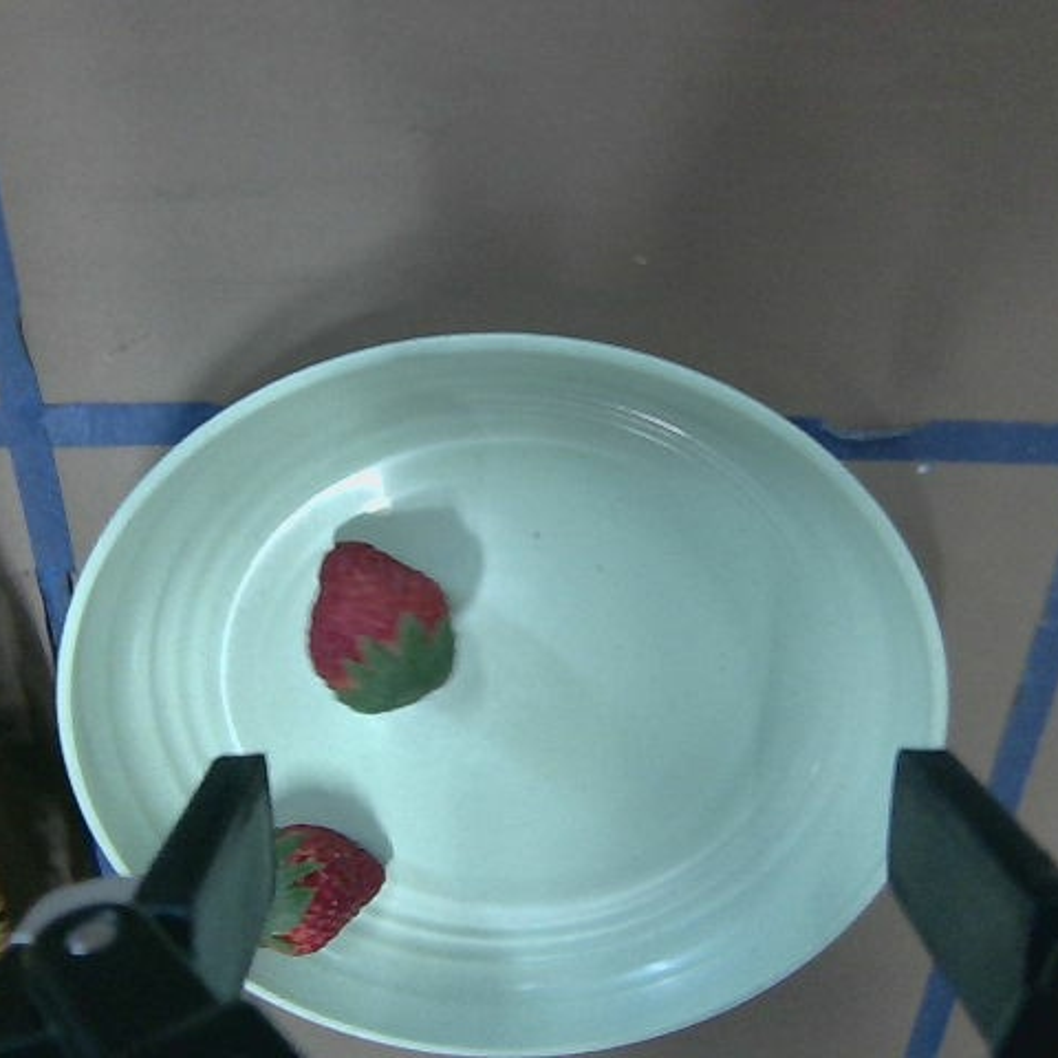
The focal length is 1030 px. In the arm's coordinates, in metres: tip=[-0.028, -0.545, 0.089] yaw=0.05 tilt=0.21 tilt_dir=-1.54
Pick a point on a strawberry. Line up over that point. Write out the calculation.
Strawberry: at (382, 629)
Going straight down, the gripper lands at: (564, 557)
Error right in the image: about -0.040 m
Error up in the image: about -0.010 m
Image right, in the arm's axes = (cos(yaw), sin(yaw)) = (cos(0.05), sin(0.05)) = (0.999, 0.050)
Image up, in the arm's axes = (-sin(yaw), cos(yaw)) = (-0.050, 0.999)
Move = error right * image right + error up * image up = -0.040 * (0.999, 0.050) + (-0.010) * (-0.050, 0.999) = (-0.039, -0.012) m
New position = tip + move = (-0.028, -0.545) + (-0.039, -0.012) = (-0.067, -0.557) m
Distance to move = sqrt((-0.039)^2 + (-0.012)^2) = 0.041 m
Lined up before the move (within 0.02 m)? 0.041 >= 0.02, so no
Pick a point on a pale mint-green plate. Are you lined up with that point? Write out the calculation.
Pale mint-green plate: at (627, 821)
Going straight down, the gripper lands at: (564, 557)
Error right in the image: about 0.016 m
Error up in the image: about -0.075 m
Image right, in the arm's axes = (cos(yaw), sin(yaw)) = (cos(0.05), sin(0.05)) = (0.999, 0.050)
Image up, in the arm's axes = (-sin(yaw), cos(yaw)) = (-0.050, 0.999)
Move = error right * image right + error up * image up = 0.016 * (0.999, 0.050) + (-0.075) * (-0.050, 0.999) = (0.020, -0.074) m
New position = tip + move = (-0.028, -0.545) + (0.020, -0.074) = (-0.008, -0.619) m
Distance to move = sqrt(0.020^2 + (-0.074)^2) = 0.077 m
Lined up (within 0.02 m)? 0.077 >= 0.02, so no
